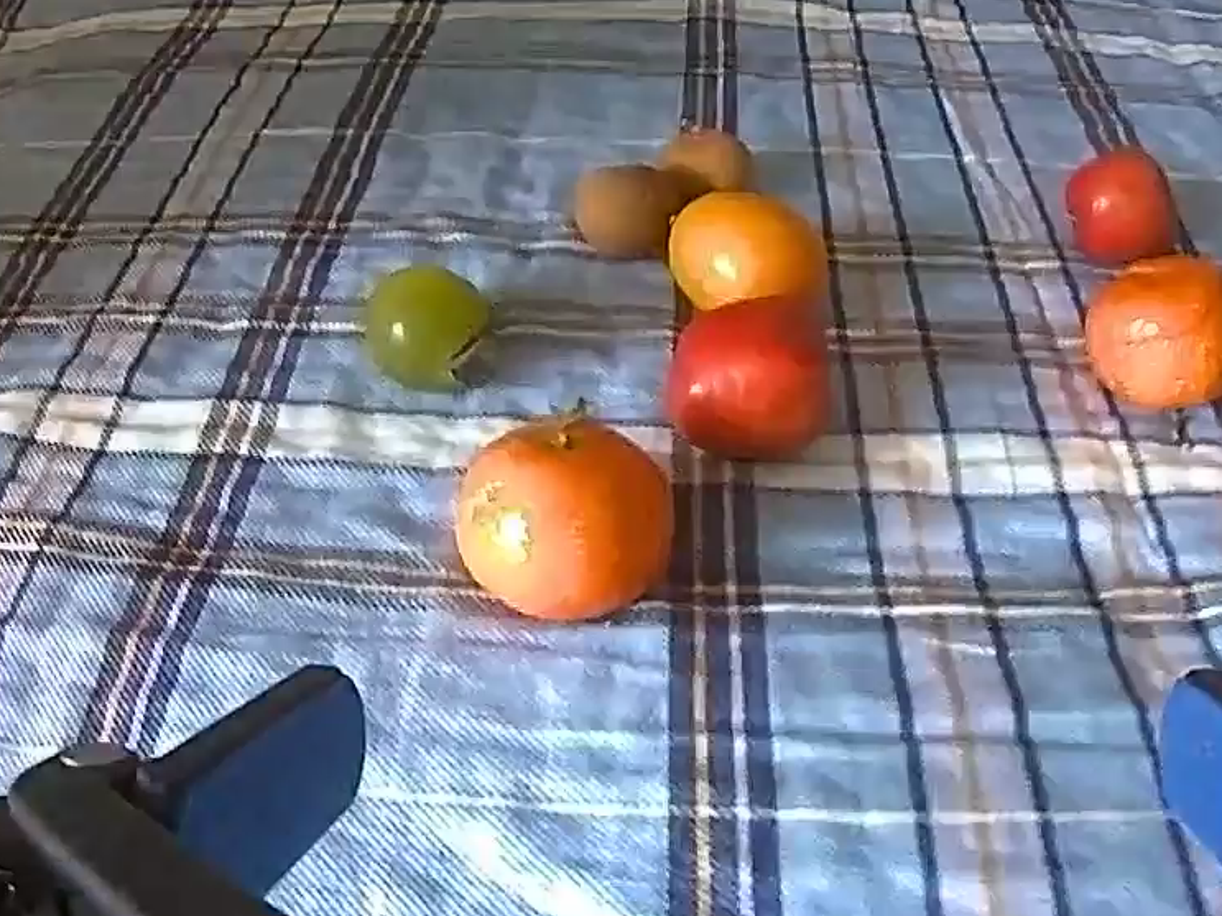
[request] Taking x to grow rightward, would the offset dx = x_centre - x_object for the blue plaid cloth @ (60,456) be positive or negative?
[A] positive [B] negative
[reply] A
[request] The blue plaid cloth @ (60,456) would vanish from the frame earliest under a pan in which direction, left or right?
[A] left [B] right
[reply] B
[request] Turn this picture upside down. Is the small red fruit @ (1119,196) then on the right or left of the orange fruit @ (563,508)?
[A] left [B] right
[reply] A
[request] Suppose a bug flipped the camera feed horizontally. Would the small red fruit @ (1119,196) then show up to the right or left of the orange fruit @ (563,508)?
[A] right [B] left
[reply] B
